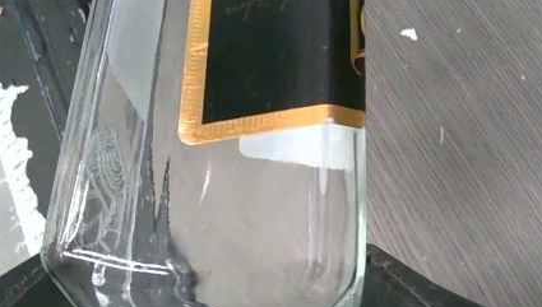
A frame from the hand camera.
The spot at pixel (260, 71) appears at a camera distance of 0.11 meters.
When the spot at pixel (355, 79) and the spot at pixel (476, 231) are compared by distance to the camera, the closer is the spot at pixel (355, 79).
The camera sees the spot at pixel (413, 154) at a depth of 0.32 meters.
